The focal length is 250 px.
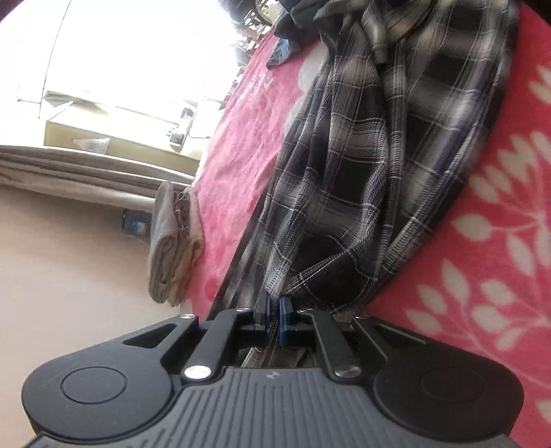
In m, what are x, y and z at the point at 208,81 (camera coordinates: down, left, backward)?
(-1.562, 0.655, -2.213)

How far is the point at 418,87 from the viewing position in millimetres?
117

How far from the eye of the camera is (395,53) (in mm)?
126

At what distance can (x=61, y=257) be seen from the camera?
1.095 meters

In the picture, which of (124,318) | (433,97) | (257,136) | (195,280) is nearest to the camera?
(433,97)

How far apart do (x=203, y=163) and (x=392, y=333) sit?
0.681 m

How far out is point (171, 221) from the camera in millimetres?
505

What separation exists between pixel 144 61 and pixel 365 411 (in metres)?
3.028

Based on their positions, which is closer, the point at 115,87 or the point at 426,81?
the point at 426,81

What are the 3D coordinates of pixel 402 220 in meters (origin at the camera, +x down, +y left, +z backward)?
(-0.008, -0.067, -0.121)

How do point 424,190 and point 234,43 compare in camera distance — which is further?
point 234,43

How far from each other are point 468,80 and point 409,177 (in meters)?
0.074

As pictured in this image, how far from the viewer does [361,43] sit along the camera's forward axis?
0.130 m

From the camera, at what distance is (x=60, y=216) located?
1253 mm

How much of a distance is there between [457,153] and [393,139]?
37 mm

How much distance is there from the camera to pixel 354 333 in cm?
8.0

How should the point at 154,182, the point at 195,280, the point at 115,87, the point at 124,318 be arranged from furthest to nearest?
1. the point at 115,87
2. the point at 154,182
3. the point at 124,318
4. the point at 195,280

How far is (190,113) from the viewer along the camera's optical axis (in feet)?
5.904

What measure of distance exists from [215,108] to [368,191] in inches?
90.44

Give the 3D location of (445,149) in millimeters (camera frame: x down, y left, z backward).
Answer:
(-44, -87, -103)

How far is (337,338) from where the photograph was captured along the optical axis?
72mm

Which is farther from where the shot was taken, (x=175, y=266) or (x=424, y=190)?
(x=175, y=266)

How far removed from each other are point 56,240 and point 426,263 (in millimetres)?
1715
